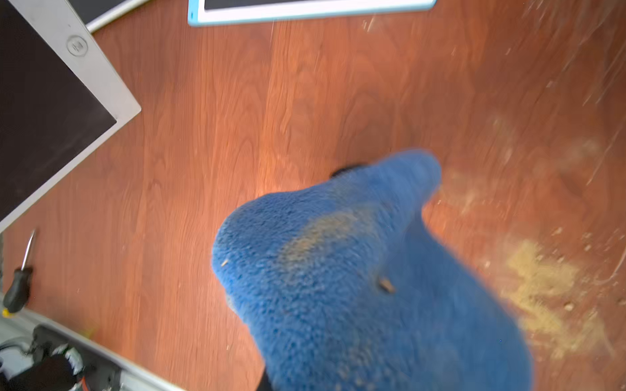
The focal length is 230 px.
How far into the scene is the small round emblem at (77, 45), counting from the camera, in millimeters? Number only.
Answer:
149
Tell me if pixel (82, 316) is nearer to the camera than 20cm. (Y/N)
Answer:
N
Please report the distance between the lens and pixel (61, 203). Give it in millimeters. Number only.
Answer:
355
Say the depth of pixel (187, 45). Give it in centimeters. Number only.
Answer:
28.4
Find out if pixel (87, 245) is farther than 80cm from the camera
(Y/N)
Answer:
N
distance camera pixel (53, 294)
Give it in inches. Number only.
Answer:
14.7
